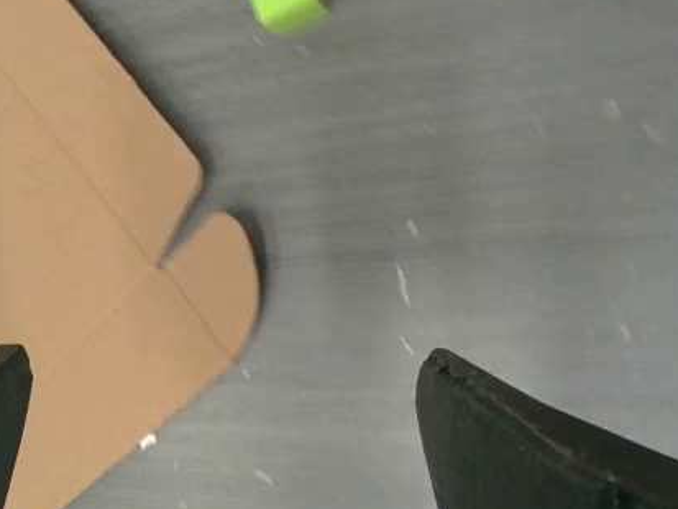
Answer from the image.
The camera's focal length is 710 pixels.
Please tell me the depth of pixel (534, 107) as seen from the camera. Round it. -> approximately 12 inches
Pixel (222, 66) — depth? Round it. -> approximately 13 inches
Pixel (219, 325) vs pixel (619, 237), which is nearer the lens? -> pixel (619, 237)
